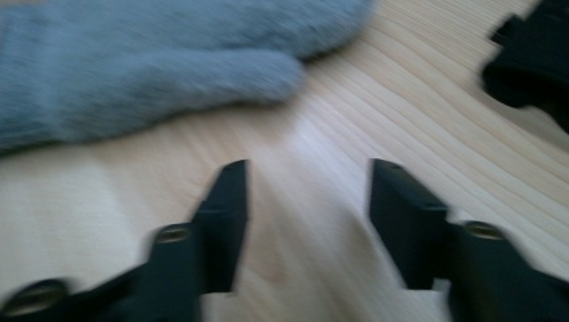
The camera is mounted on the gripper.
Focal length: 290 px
(1) Which is further into the scene, the surface at column 510, row 153 or the surface at column 435, row 244?
Solution: the surface at column 510, row 153
(2) Which is further into the scene, the surface at column 501, row 187 or the surface at column 332, row 50?
Solution: the surface at column 332, row 50
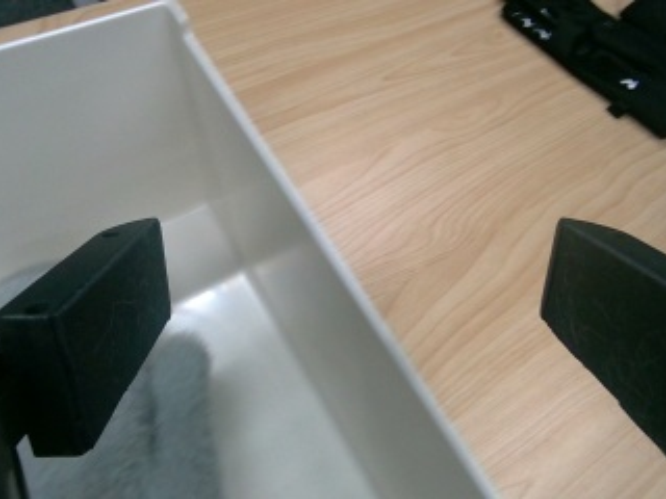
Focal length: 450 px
(3) Which is further into the scene, the surface at column 513, row 360 or the surface at column 9, row 127?
Solution: the surface at column 513, row 360
(4) Which is further into the scene, the surface at column 548, row 389 or the surface at column 604, row 38?
Solution: the surface at column 604, row 38
